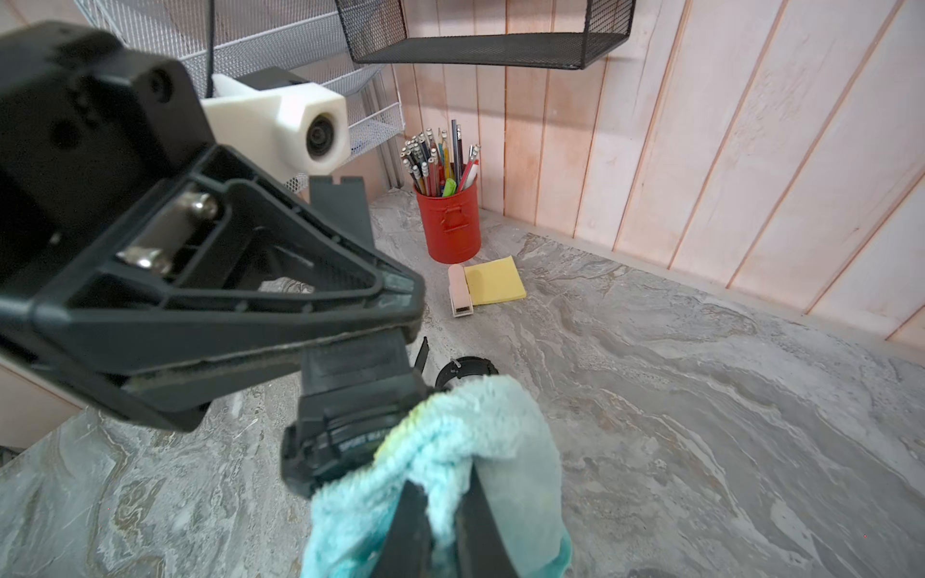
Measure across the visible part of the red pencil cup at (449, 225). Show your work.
True size ≈ 8.7 cm
Opposite edges: (424, 230), (479, 220)
Apparent size = √((479 - 424)² + (230 - 220)²) = 56 px
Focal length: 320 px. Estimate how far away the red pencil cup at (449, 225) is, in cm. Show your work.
Depth = focal length × true size / apparent size = 320 × 8.7 / 56 = 49.7 cm
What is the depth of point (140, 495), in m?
0.351
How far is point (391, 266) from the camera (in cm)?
10.5
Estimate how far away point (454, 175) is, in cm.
47.9
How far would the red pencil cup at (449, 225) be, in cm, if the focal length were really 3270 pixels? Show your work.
Depth = focal length × true size / apparent size = 3270 × 8.7 / 56 = 508.0 cm
